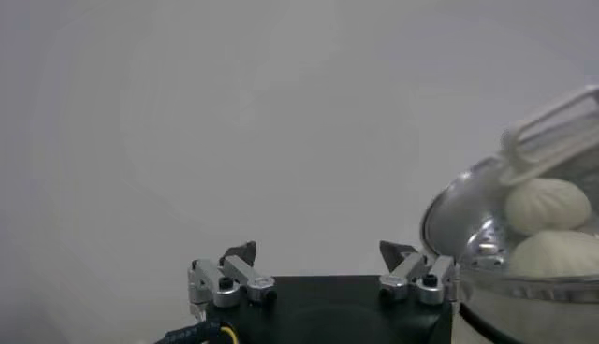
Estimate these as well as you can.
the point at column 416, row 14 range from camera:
0.59 meters
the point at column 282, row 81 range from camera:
0.61 meters
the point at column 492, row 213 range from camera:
0.38 meters
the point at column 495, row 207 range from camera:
0.38 meters
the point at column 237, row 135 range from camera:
0.62 meters
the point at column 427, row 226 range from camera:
0.33 meters
